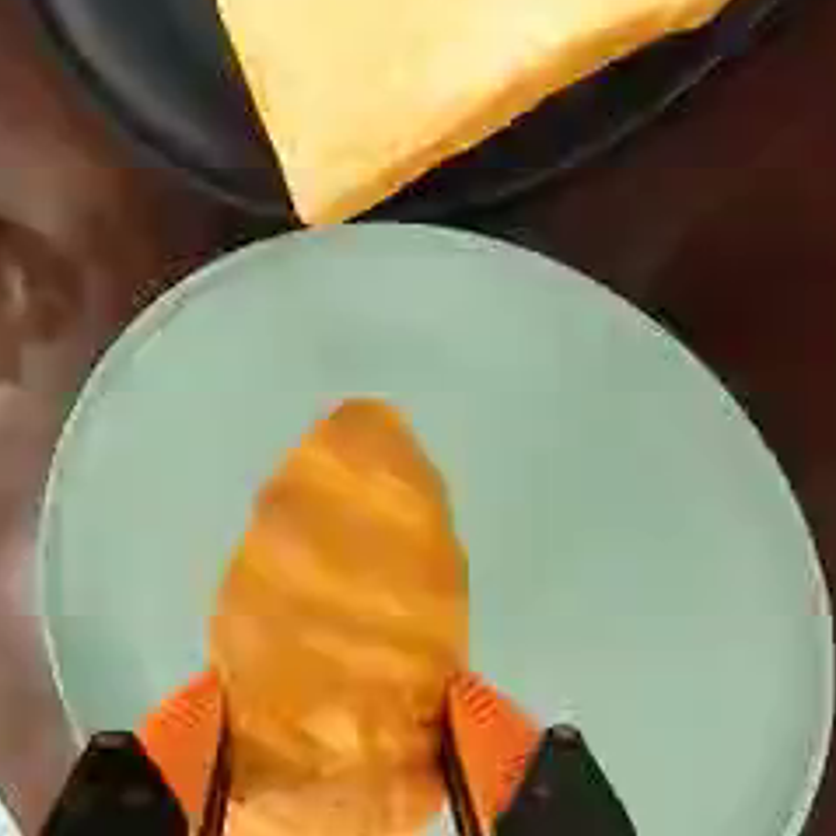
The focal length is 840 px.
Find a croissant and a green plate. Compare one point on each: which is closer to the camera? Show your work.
Croissant: at (337, 613), depth ~ 16.8 cm
Green plate: at (652, 505), depth ~ 23.0 cm
Comparison: 16.8 < 23.0
Answer: croissant
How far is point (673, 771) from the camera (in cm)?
24.4
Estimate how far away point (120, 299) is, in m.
0.292
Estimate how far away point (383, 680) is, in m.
0.165
